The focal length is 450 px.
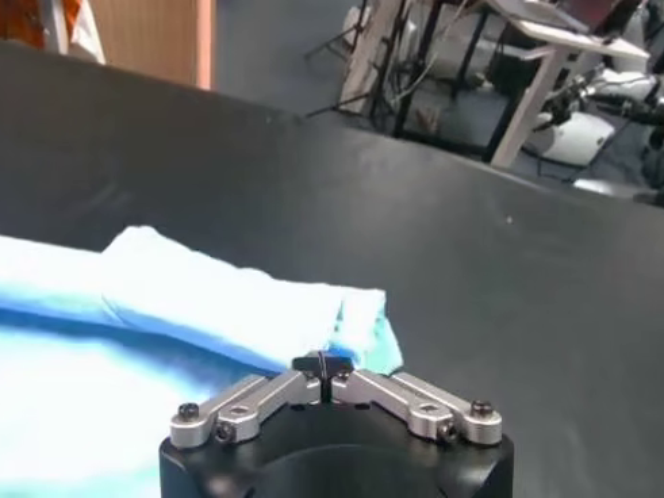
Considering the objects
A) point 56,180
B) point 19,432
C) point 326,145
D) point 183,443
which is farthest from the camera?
point 326,145

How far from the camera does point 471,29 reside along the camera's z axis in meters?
3.481

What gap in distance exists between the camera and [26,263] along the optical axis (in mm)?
246

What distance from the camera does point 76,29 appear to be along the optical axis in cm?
107.7

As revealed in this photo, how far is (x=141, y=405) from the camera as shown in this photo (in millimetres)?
236

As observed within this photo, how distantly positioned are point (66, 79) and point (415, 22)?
2.022 metres

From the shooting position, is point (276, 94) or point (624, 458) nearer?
point (624, 458)

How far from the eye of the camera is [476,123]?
114.86 inches

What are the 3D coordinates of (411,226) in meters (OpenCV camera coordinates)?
(0.073, -0.021, 0.420)

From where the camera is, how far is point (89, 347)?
0.254 meters

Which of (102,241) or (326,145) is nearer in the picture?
(102,241)

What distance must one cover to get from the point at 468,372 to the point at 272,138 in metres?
0.318

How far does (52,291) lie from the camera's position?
243mm

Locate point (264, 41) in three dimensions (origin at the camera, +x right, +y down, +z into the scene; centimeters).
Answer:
(-50.8, -154.0, 329.1)

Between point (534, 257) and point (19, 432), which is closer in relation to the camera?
point (19, 432)

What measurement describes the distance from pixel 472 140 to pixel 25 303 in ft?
8.972

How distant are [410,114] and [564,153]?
35.15 inches

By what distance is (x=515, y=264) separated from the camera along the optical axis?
0.412 m

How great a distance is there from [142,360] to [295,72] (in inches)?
116.75

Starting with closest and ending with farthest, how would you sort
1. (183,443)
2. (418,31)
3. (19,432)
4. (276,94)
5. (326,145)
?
(183,443)
(19,432)
(326,145)
(418,31)
(276,94)

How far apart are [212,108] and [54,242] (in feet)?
0.875

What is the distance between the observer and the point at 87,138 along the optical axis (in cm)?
41.6

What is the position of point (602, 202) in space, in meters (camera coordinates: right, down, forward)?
(0.314, -0.054, 0.541)
